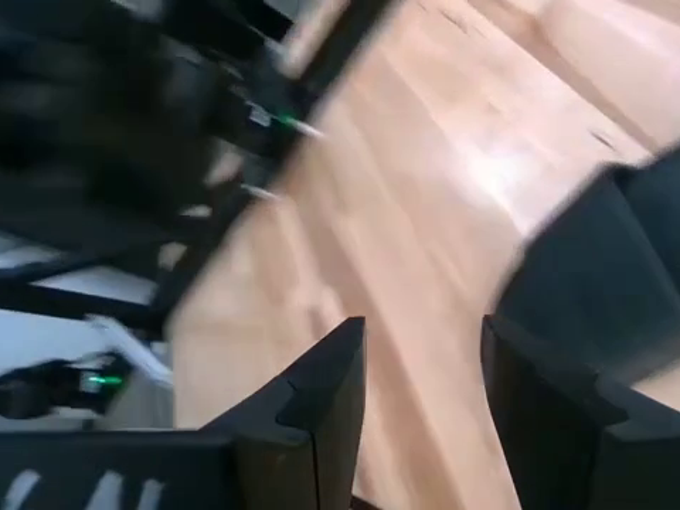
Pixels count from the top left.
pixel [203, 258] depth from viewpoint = 703 mm
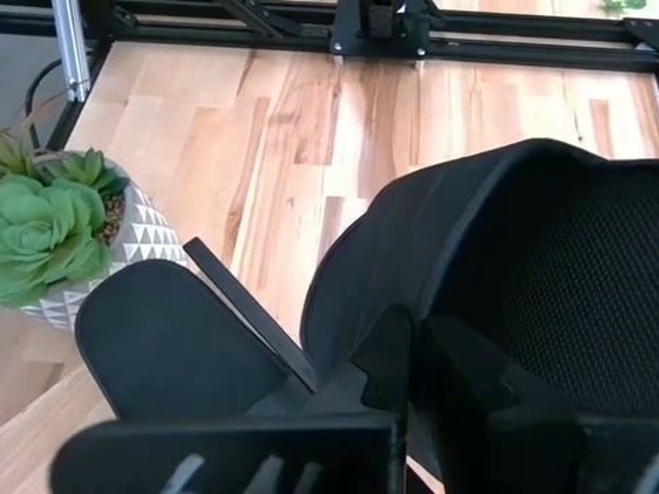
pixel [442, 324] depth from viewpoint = 91 mm
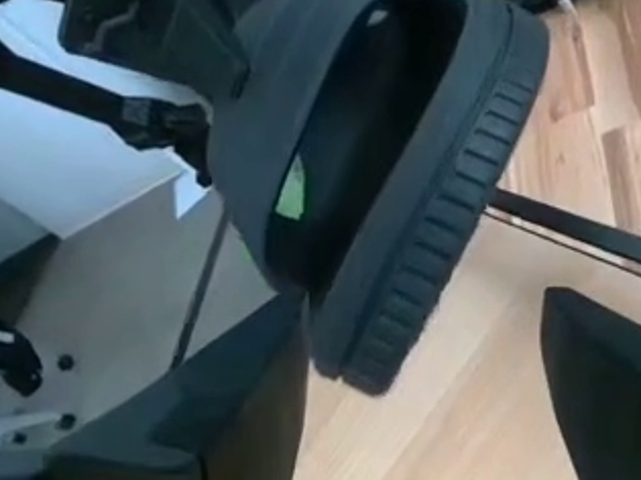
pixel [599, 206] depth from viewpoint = 504 mm
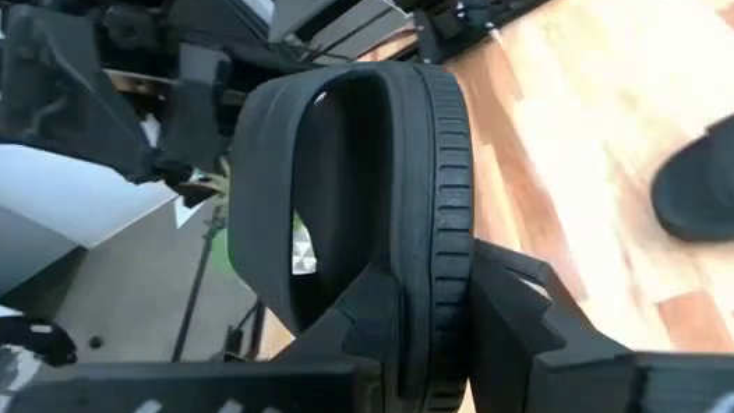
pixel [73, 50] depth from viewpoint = 174 mm
